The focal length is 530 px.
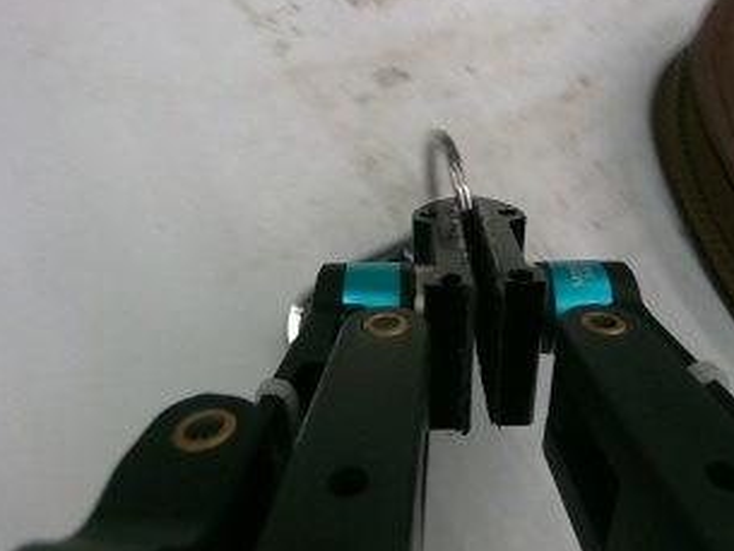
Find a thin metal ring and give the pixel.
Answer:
[448, 167]

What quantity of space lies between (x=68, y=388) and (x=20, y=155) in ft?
0.198

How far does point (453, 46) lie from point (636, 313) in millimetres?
93

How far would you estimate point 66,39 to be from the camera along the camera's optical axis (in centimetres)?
14.6

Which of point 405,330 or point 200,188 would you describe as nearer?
point 405,330

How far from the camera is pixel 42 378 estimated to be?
11.5 centimetres

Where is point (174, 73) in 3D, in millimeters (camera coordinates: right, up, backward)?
(-49, 53, -140)

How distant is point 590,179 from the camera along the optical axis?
0.123 meters

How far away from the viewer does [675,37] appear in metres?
0.136

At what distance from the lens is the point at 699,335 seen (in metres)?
0.108

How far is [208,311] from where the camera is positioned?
118mm

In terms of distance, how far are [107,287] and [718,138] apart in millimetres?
133

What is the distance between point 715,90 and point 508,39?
57 millimetres

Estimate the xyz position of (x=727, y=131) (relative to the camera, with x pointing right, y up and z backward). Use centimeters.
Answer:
(7.2, 2.9, -9.7)

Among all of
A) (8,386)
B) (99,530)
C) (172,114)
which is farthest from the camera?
(172,114)

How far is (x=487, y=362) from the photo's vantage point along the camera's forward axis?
0.088m

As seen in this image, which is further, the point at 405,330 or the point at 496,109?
the point at 496,109

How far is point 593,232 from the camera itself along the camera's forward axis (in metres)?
0.118
